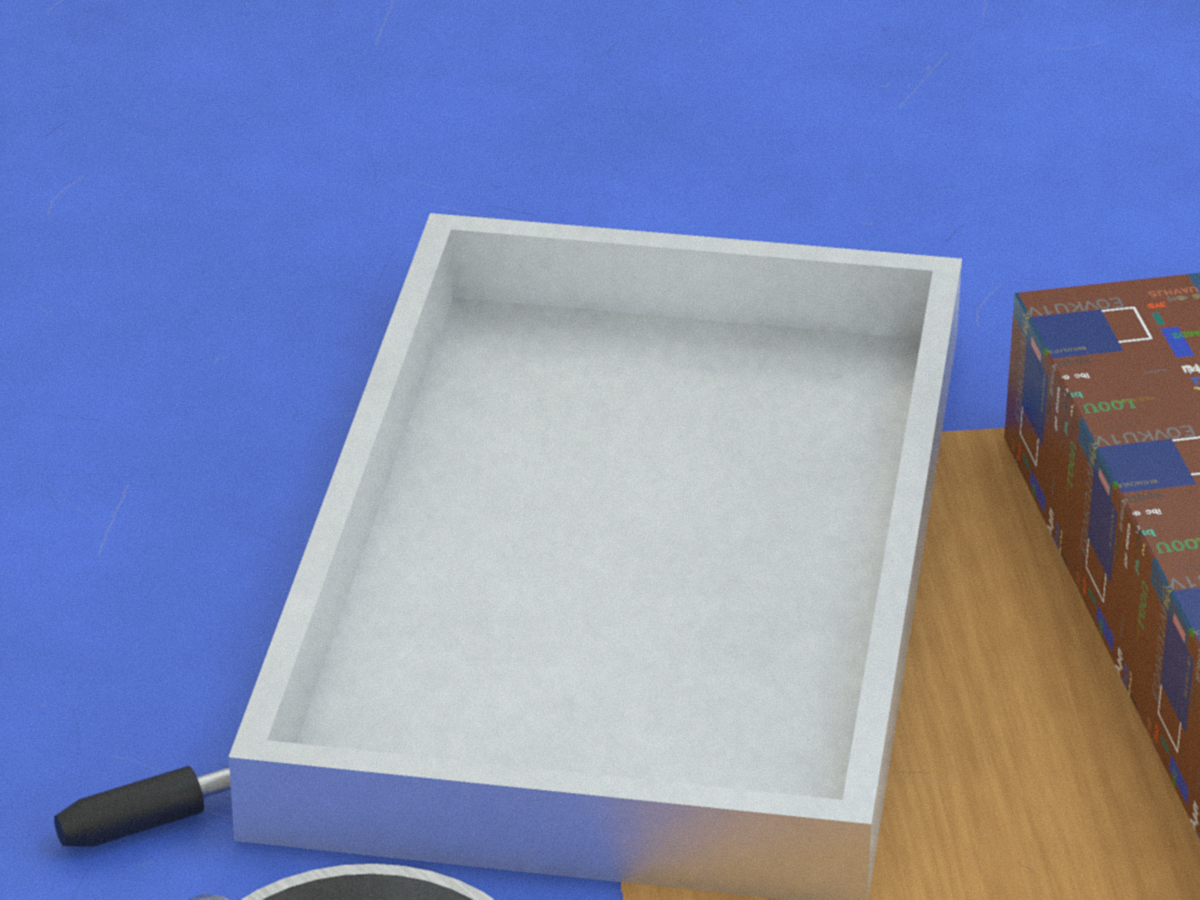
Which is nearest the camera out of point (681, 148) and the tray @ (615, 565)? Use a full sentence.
In the depth comparison of point (681, 148) and the tray @ (615, 565), the closer one is the tray @ (615, 565).

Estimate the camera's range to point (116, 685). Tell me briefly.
Along the camera's viewing axis, point (116, 685) is 104.4 centimeters out.

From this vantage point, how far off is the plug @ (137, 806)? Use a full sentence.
From where the picture was taken, the plug @ (137, 806) is about 98.8 centimeters away.

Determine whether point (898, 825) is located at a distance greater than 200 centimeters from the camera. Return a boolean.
false

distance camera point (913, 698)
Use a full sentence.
In this image, the depth of point (913, 698) is roughly 103.8 centimeters.

